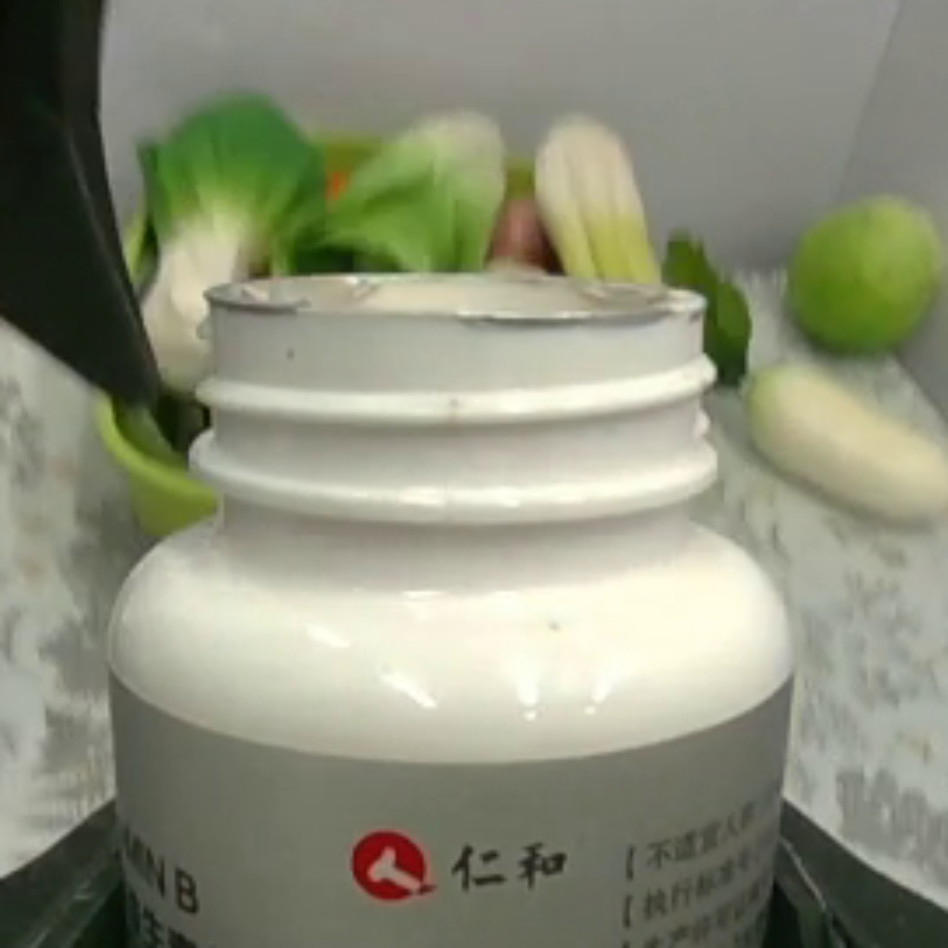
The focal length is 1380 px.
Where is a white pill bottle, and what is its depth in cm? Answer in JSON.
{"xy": [453, 694], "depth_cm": 7.7}
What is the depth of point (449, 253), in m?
0.64
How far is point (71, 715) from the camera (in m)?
0.61
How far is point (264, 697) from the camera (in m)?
0.08
